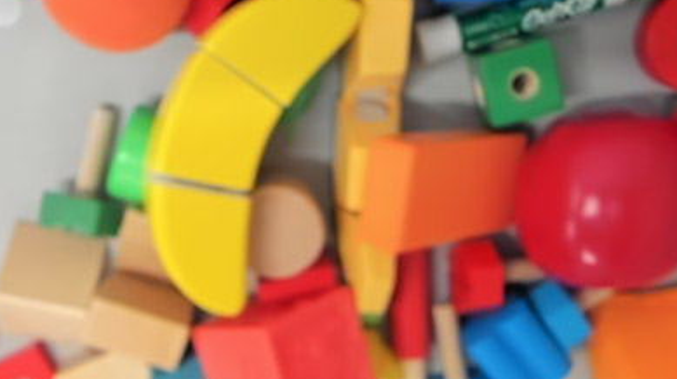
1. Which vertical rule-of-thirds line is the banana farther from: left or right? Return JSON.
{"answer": "right"}
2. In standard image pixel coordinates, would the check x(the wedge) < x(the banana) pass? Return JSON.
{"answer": "no"}
